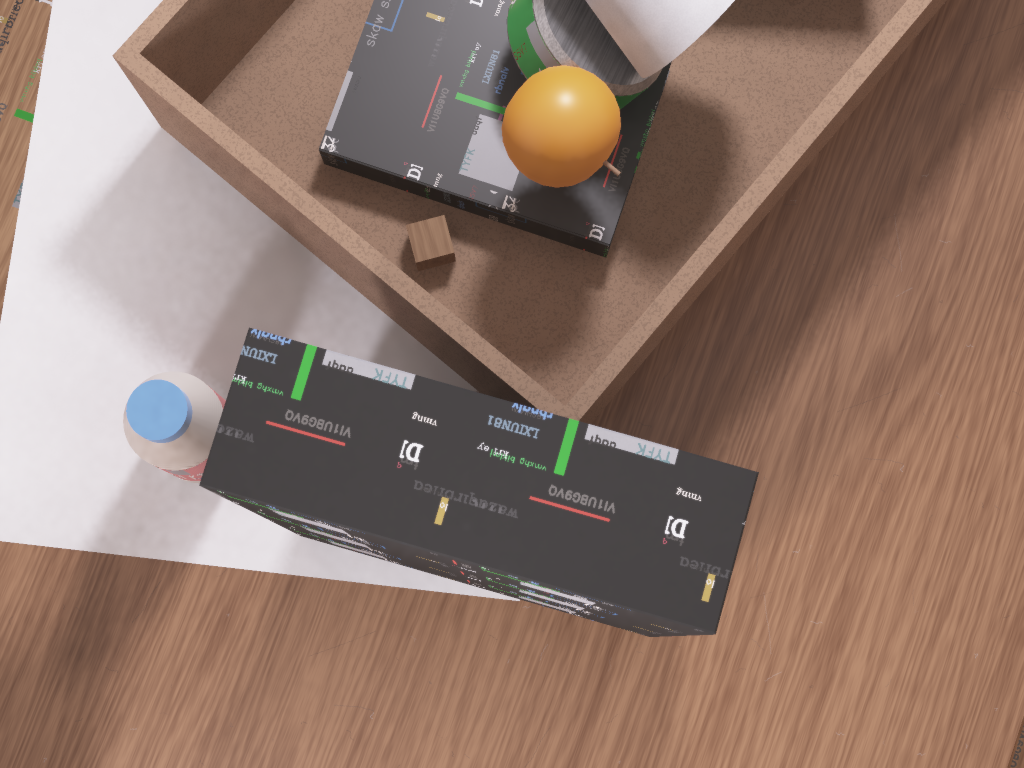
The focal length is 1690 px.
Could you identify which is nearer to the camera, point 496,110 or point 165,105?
point 165,105

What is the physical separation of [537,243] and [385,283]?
146 mm

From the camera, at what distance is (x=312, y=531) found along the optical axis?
79.3 cm

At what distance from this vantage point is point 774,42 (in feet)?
3.206

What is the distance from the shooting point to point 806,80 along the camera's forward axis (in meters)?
0.974

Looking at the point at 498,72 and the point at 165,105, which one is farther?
the point at 498,72

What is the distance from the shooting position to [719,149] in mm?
967

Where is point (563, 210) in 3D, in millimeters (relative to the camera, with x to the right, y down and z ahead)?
(28, -96, 932)

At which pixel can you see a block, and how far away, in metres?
[431, 243], 0.937 metres

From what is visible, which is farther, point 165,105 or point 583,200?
point 583,200

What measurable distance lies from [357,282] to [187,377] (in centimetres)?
11.5

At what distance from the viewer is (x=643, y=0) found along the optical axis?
0.836 meters

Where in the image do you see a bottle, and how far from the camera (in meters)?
[173, 423], 0.825 meters

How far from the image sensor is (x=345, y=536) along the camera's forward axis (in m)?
0.729

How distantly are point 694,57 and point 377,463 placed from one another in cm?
43.5

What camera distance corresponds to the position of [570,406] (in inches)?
32.56

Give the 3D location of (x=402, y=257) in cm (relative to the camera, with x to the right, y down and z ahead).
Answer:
(-6.2, -7.2, 95.8)

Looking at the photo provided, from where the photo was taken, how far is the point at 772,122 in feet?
3.182

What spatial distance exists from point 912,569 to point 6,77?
1.115 metres
